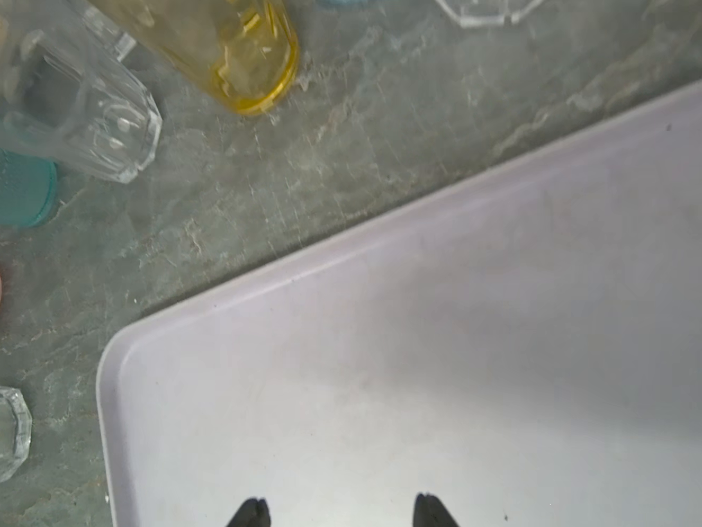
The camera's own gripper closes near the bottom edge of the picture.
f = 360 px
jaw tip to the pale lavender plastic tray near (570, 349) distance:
11.8 centimetres.
